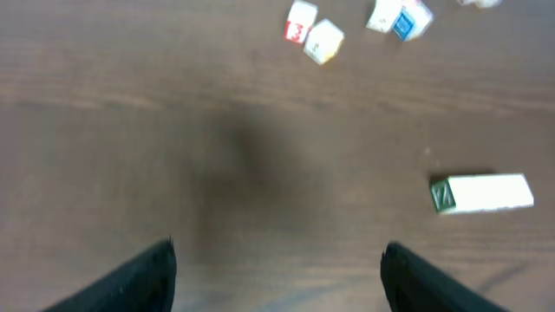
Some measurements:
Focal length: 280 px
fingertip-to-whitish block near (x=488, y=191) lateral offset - 20.6cm right
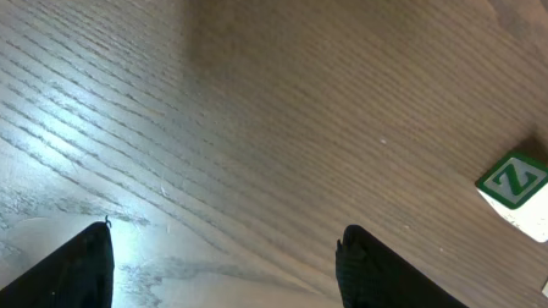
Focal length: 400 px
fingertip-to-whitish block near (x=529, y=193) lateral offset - 15.8cm right
